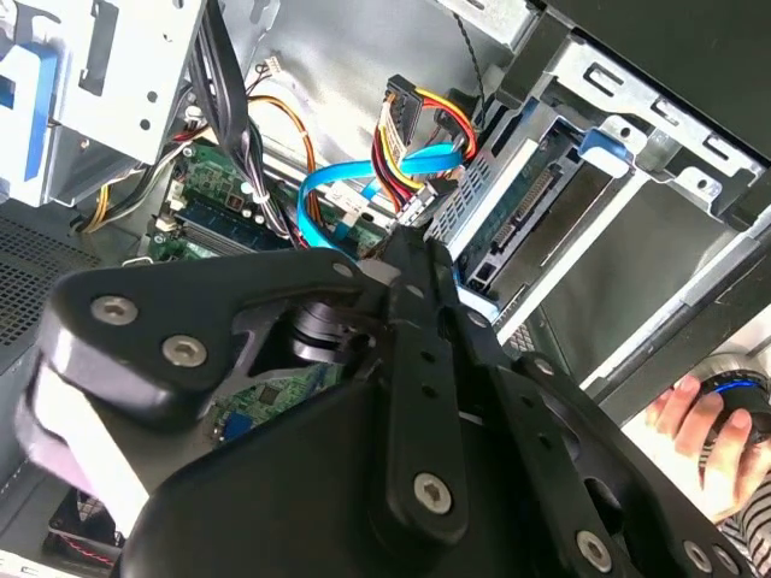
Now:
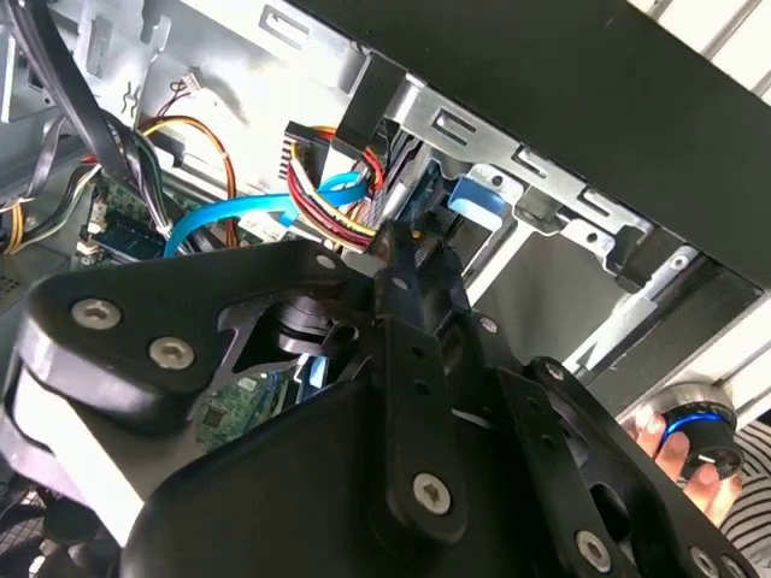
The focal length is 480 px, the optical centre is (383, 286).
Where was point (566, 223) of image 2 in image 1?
[679, 172]
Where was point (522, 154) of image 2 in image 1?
[660, 104]
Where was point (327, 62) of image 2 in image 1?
[505, 19]
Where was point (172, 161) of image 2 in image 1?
hidden
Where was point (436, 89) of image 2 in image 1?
[596, 44]
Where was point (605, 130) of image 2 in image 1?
[740, 79]
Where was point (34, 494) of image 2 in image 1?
hidden
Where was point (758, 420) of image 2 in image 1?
out of view
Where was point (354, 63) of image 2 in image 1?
[526, 21]
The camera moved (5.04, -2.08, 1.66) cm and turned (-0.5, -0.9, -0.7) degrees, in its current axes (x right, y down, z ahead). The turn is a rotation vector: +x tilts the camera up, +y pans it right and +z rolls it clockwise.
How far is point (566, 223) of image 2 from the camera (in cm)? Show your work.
Same point in image 1: (679, 172)
Lens distortion: small
With the camera's turn undone = (679, 172) rotated by (0.5, 0.9, 0.7) degrees = (692, 170)
Parallax in x = 692 − 566 = 126 px
Pixels from centre = 692 − 383 = 309 px
Depth = (focal length × move right − pixels from centre × move ahead) / parallax = (480 × 5.04 − 309 × 1.66) / 126 = (2419.2 − 512.94) / 126 = 1906.26 / 126 = 15.1 cm
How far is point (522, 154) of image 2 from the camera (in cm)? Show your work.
Same point in image 1: (660, 104)
Lens distortion: small
With the camera's turn undone = (660, 104) rotated by (0.5, 0.9, 0.7) degrees = (673, 101)
Parallax in x = 673 − 522 = 151 px
Pixels from centre = 673 − 383 = 290 px
Depth = (focal length × move right − pixels from centre × move ahead) / parallax = (480 × 5.04 − 290 × 1.66) / 151 = (2419.2 − 481.4) / 151 = 1937.8 / 151 = 12.8 cm
